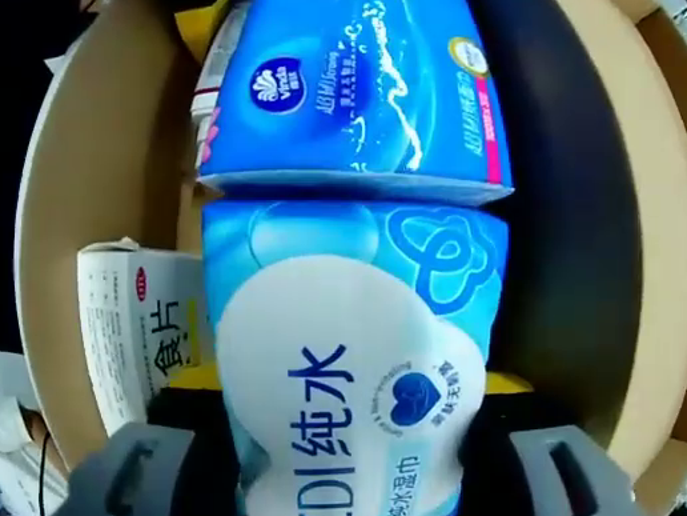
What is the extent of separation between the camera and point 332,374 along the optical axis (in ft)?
0.21

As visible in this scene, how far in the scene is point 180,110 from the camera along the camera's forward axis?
11.8 centimetres

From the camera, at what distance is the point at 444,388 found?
0.216 ft

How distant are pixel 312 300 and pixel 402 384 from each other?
3.1 cm

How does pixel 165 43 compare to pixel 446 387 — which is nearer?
pixel 446 387

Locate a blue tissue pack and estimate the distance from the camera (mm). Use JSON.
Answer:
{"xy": [360, 64], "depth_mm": 67}

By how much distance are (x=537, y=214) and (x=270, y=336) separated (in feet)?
0.27

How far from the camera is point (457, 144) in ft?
0.23

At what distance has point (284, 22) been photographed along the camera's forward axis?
0.07 metres

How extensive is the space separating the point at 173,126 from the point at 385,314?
0.14m

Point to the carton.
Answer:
(140, 331)

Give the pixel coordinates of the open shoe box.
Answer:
(93,184)

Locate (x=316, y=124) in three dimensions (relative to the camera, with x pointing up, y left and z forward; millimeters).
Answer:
(35, 7, 68)

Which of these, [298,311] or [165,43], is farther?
[165,43]

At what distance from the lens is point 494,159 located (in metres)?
0.07

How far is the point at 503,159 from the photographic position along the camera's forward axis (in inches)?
2.79

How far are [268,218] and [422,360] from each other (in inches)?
2.14

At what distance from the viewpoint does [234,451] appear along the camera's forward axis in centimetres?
6.5

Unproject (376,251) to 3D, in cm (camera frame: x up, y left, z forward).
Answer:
(0.2, -0.8, 7.1)
